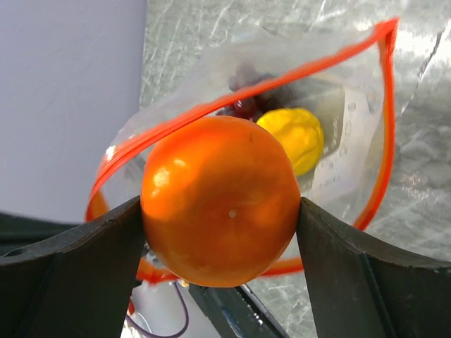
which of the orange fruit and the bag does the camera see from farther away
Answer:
The bag
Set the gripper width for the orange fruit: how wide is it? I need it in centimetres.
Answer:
Approx. 7 cm
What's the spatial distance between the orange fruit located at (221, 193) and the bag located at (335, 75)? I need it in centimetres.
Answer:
Approx. 20 cm
